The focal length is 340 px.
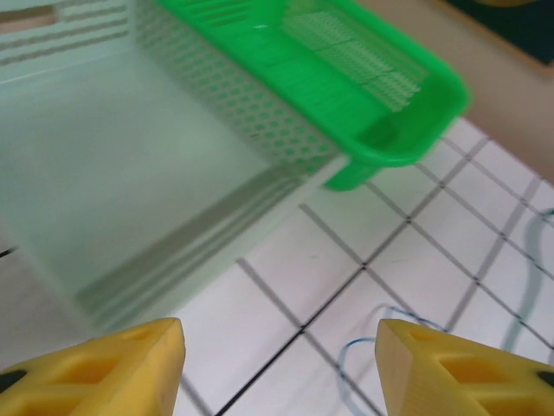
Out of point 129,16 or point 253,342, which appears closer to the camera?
point 253,342

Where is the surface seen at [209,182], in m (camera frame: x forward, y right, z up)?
(0.356, -0.068, 0.029)

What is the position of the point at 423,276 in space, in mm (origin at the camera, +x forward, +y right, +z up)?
(367, 160, -72)

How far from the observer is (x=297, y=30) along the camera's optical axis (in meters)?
0.54

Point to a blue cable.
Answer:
(344, 359)

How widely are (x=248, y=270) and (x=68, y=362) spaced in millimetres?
247

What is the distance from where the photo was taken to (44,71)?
376 millimetres

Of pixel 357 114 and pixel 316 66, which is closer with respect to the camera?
pixel 357 114

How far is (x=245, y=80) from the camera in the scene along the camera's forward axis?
35.0cm

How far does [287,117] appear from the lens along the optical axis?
1.114 feet

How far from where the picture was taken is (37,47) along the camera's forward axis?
358 millimetres

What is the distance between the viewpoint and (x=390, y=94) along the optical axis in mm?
500

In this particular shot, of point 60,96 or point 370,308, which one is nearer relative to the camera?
point 370,308

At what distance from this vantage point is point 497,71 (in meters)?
0.57

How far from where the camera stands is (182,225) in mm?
320

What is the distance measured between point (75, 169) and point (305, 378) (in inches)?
10.99

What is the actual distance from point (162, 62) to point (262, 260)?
283mm

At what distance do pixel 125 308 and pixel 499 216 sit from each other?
47.1 centimetres
